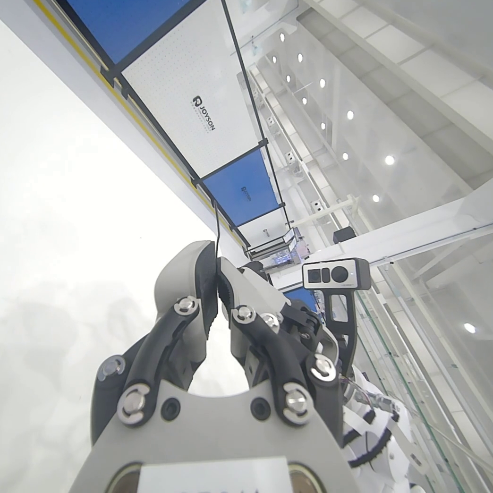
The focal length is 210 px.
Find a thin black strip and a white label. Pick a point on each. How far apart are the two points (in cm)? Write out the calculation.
Thin black strip: pixel (264, 142), depth ~ 234.0 cm
White label: pixel (251, 474), depth ~ 4.7 cm
Offset across the image ~ 142.2 cm
Depth offset = 234.0 - 4.7 = 229.3 cm
Total distance = sqrt(offset across the image**2 + depth offset**2) = sqrt(142.2**2 + 229.3**2) = 269.8 cm
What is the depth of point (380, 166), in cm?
377.3
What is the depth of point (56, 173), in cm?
25.9
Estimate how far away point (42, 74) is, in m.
0.297
